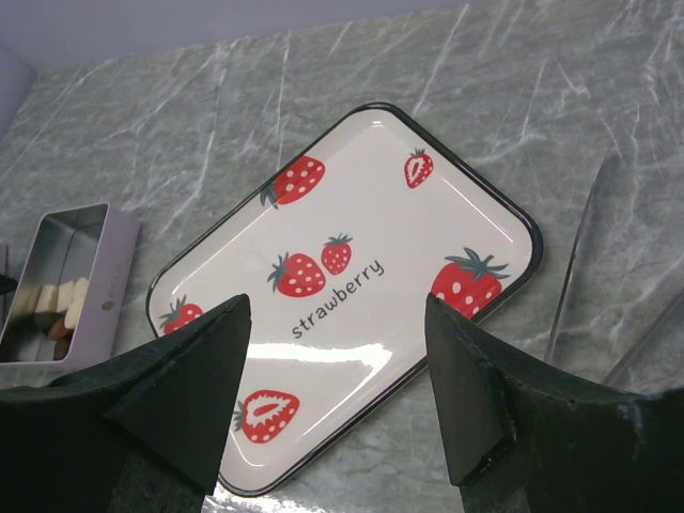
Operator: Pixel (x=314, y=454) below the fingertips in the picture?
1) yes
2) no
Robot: 1
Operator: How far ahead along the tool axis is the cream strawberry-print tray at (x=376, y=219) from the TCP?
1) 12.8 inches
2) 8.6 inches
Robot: 2
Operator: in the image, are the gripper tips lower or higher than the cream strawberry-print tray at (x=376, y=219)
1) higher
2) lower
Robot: 2
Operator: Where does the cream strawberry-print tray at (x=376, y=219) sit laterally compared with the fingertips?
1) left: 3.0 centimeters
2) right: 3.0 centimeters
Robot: 2
